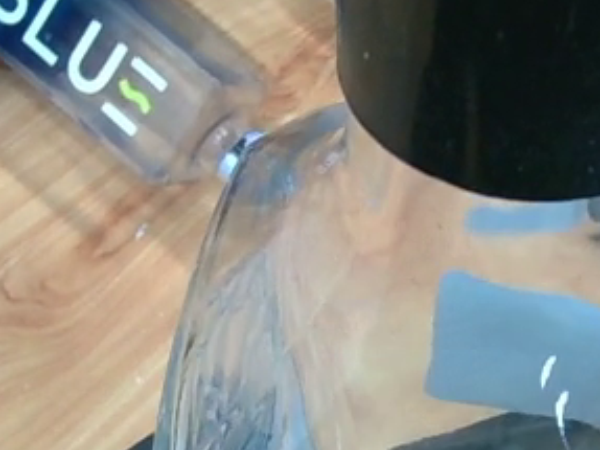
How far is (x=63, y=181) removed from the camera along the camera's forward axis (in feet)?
1.632

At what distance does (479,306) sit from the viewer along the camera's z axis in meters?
0.077

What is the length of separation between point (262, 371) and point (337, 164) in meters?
0.021

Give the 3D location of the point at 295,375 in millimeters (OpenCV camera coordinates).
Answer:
(0, 14, 82)

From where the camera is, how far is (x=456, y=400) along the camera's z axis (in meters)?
0.076

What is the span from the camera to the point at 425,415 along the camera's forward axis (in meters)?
0.077

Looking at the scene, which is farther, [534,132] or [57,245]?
[57,245]

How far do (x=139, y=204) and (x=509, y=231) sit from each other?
433mm

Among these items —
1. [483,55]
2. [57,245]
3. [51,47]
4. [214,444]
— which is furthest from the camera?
[57,245]

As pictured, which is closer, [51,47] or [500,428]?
[500,428]

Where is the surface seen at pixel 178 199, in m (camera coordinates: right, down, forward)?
(-0.061, -0.012, 0.501)

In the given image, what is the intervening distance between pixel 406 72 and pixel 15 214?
44.2cm

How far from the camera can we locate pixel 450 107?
0.068 metres

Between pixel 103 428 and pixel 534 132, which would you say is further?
pixel 103 428

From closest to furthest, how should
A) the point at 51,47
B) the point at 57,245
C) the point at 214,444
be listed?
the point at 214,444 → the point at 51,47 → the point at 57,245

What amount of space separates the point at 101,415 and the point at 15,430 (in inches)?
1.45

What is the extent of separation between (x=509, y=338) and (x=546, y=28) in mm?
28

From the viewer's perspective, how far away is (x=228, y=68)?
0.433 meters

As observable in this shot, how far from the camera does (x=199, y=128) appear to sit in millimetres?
418

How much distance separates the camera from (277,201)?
9.1 centimetres

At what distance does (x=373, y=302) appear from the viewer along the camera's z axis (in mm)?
80

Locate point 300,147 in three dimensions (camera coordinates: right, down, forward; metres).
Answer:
(0.000, -0.008, 0.095)
